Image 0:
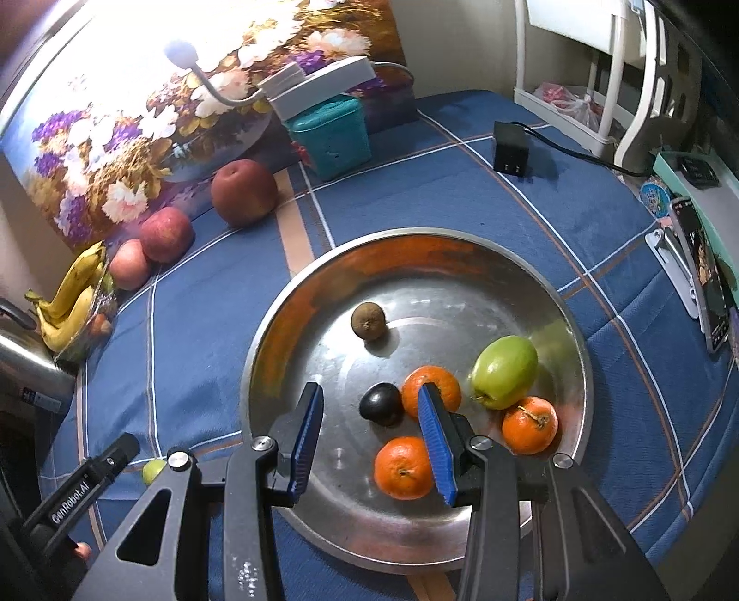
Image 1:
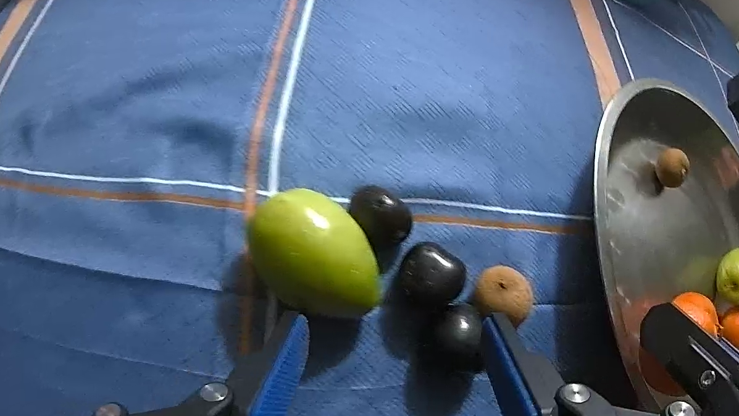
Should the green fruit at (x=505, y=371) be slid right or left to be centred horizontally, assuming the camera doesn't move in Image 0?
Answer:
left
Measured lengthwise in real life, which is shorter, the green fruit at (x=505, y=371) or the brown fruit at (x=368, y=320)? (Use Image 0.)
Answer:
the brown fruit
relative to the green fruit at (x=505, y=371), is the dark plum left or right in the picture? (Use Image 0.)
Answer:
left
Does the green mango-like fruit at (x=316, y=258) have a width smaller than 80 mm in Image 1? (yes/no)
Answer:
yes
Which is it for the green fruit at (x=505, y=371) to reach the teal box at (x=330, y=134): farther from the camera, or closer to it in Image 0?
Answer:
farther
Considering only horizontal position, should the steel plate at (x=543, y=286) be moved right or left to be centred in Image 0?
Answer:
left
